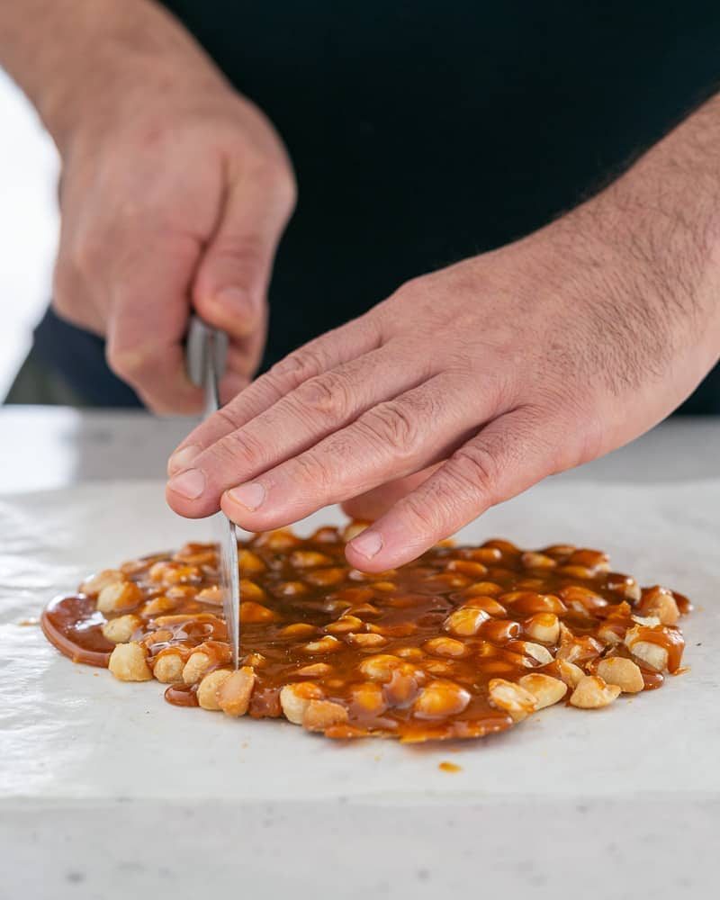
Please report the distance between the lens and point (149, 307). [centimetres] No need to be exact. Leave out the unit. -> 71
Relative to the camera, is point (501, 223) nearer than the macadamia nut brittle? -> no
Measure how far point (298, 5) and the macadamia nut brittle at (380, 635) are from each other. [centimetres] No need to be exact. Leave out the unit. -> 35
